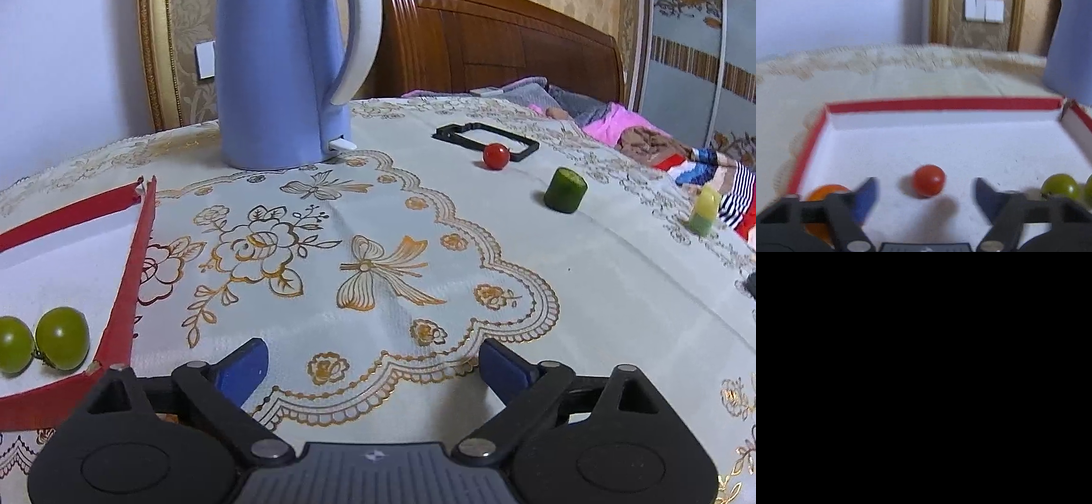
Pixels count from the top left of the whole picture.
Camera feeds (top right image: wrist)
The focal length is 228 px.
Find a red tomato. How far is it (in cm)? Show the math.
Pixel: (928, 181)
Edges: (910, 181), (945, 181)
Apparent span = 945 - 910 = 35 px
Physical span ~ 2.8 cm
Depth = focal length * physical span / apparent span = 228 * 2.8 / 35 = 18.2 cm
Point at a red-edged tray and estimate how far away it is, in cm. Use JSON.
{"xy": [945, 104], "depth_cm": 25.4}
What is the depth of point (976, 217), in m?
0.166
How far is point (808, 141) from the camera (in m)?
0.181
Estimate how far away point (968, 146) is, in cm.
23.4
